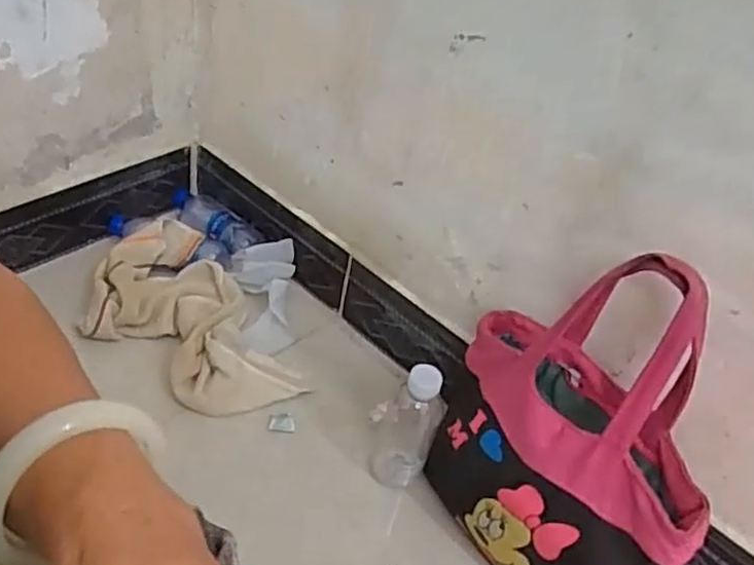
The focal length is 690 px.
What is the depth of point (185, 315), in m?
0.88
